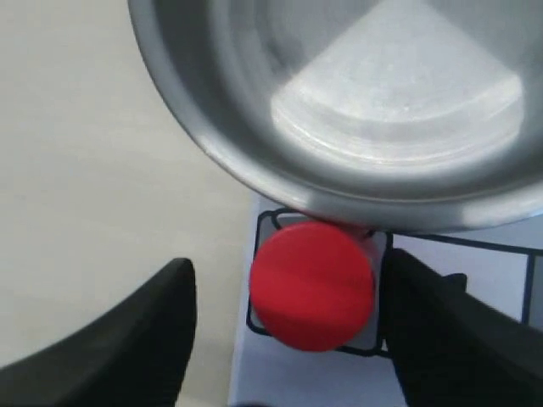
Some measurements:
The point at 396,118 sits 159 mm from the camera.
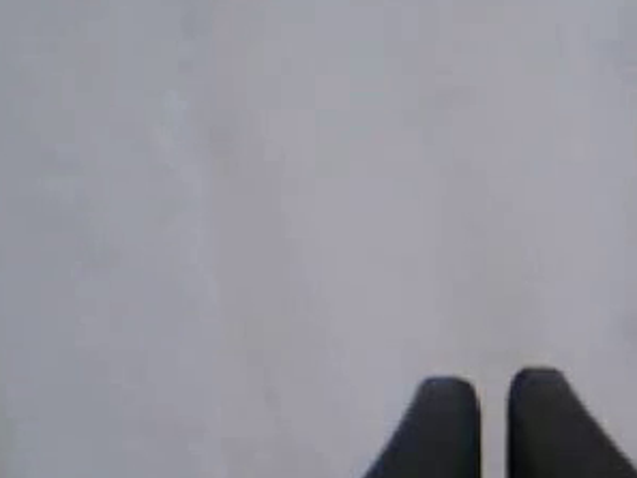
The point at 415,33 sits 689 mm from the camera.
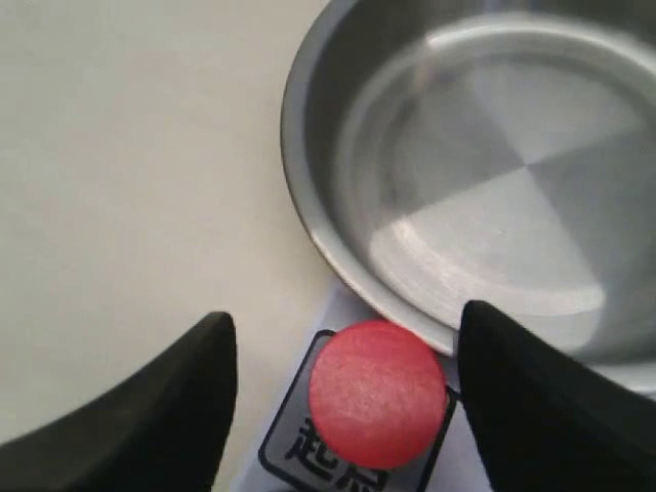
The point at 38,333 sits 200 mm from the camera.
